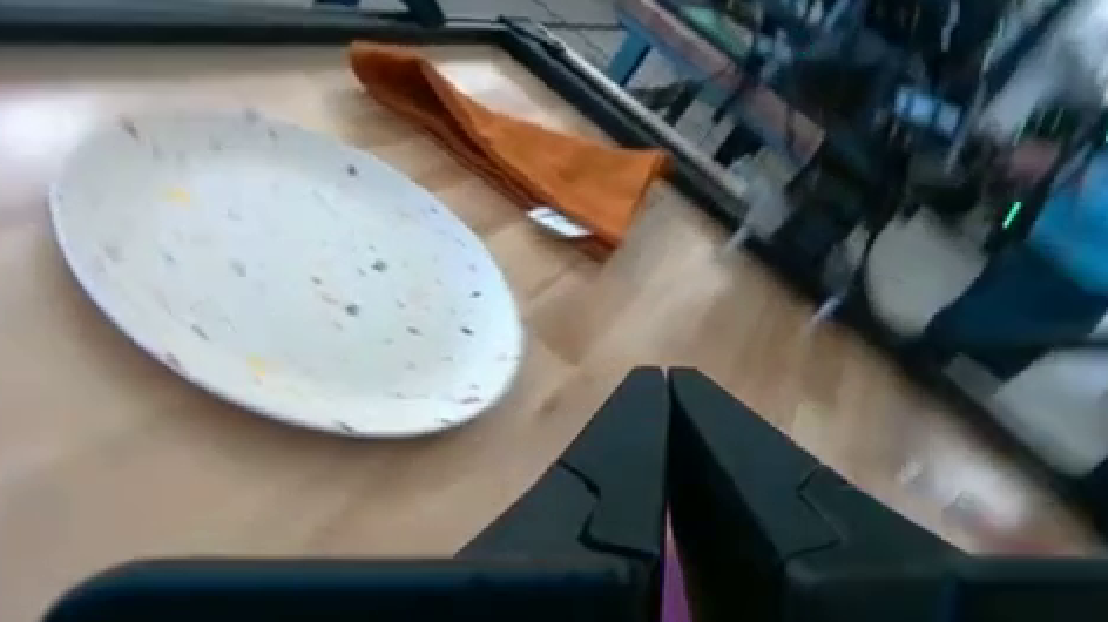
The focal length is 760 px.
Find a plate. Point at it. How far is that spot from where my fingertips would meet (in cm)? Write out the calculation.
Where the fingertips would meet: pixel (679, 407), depth ≈ 11.0 cm
Plate: pixel (287, 292), depth ≈ 31.0 cm
Forward = object depth − fingertip depth = 31.0 − 11.0 = 20.0 cm
Right of the fingertips ≈ -14.1 cm
Down from the fingertips ≈ -1.2 cm
Straight-line distance = √(forward² + right² + down²) = √(20.0² + (-14.1)² + (-1.2)²) = 24.5 cm
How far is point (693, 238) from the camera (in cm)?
66.1
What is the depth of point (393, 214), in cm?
39.3
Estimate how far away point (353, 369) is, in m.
0.295
